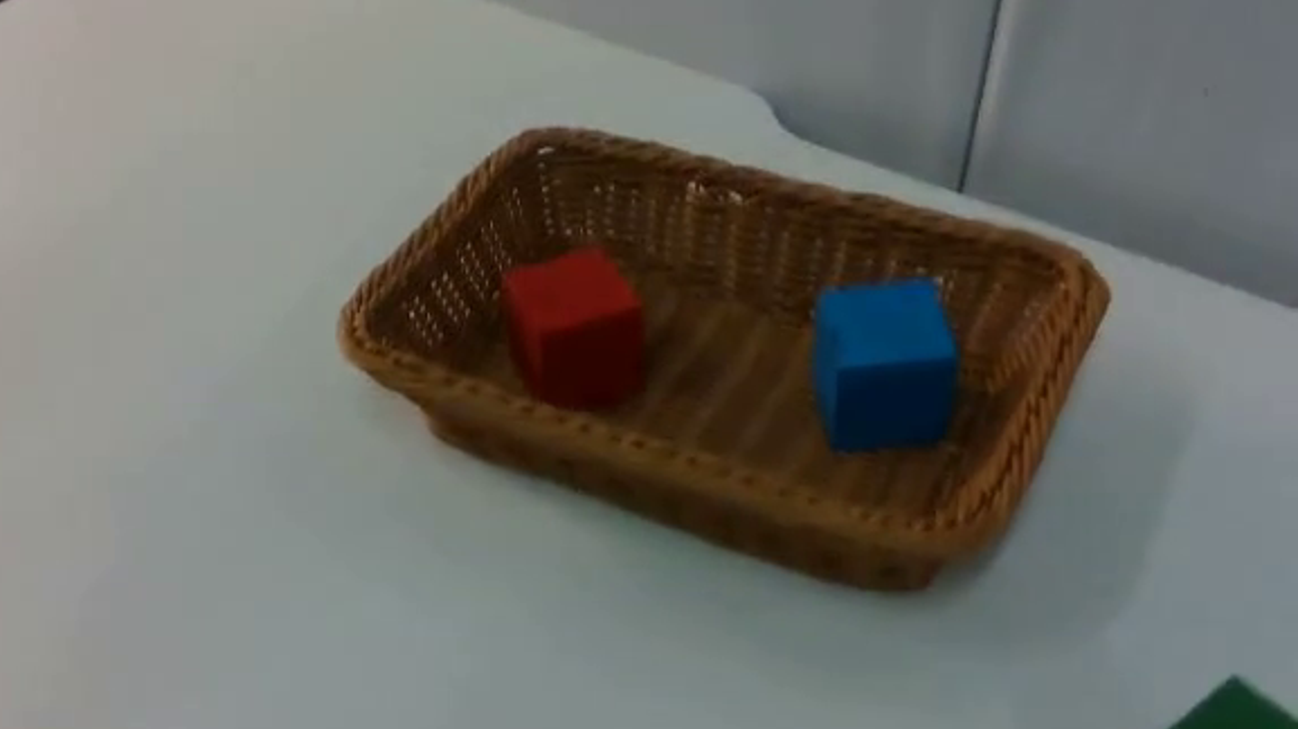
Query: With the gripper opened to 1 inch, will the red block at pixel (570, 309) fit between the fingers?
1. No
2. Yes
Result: 1. No
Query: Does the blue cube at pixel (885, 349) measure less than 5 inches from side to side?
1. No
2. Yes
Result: 2. Yes
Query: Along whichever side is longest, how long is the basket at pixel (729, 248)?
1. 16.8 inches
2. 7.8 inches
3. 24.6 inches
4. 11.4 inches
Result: 4. 11.4 inches
